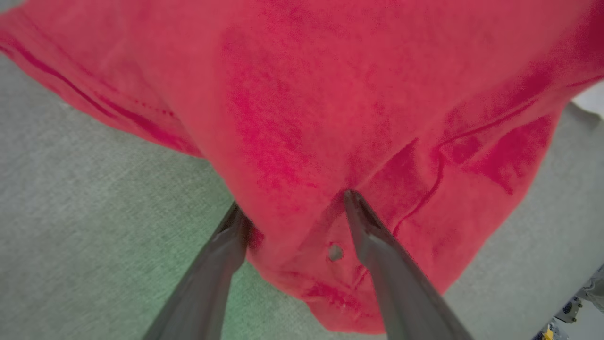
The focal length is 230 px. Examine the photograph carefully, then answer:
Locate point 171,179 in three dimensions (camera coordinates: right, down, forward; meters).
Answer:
(-0.060, 0.008, 0.108)

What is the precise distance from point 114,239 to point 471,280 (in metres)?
0.199

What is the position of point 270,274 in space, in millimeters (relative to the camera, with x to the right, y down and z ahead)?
(-13, 50, 103)

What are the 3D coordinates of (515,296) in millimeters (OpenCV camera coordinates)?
(147, 90, 149)

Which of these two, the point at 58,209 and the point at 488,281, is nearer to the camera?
the point at 58,209

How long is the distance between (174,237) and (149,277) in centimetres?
2.2

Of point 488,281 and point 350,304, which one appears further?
point 488,281

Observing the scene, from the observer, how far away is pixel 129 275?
105 millimetres

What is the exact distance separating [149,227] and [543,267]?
0.249m

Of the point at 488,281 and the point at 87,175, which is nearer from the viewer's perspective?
the point at 87,175

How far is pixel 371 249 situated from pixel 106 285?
120mm

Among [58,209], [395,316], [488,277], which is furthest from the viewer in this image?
[488,277]

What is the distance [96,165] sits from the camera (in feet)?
0.343

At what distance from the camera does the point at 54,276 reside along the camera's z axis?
10.1 cm

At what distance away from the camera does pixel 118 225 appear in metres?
0.105

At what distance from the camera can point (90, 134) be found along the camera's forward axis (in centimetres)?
10.5

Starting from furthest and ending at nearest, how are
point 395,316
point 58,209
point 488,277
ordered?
point 488,277 > point 58,209 > point 395,316

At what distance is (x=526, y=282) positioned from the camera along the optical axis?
0.150m

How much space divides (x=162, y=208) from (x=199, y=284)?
6.0cm

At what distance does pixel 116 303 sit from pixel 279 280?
0.254 ft

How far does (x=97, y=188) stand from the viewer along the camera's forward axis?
0.104 meters

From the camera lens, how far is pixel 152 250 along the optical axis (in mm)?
107

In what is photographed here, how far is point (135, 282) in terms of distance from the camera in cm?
10.6
